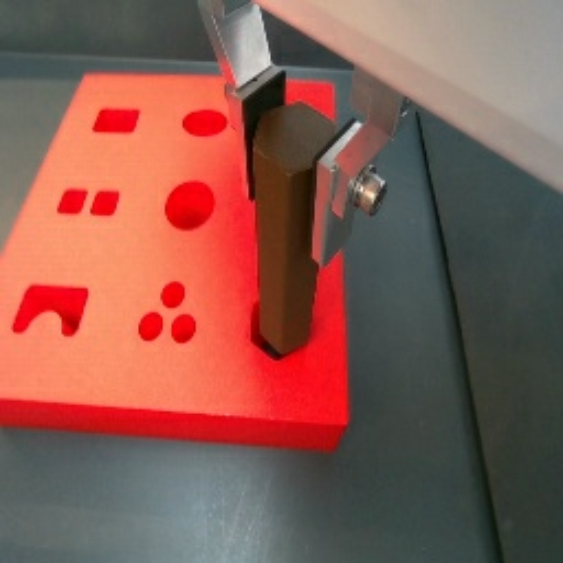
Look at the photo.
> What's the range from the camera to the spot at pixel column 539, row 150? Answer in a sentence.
It's roughly 0.062 meters from the lens.
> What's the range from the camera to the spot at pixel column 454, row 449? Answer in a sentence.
It's roughly 0.228 meters from the lens.
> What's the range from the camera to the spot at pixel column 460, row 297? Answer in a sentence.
It's roughly 0.264 meters from the lens.
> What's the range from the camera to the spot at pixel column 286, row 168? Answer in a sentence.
It's roughly 0.119 meters from the lens.
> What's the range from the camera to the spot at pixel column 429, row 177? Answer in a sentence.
It's roughly 0.333 meters from the lens.
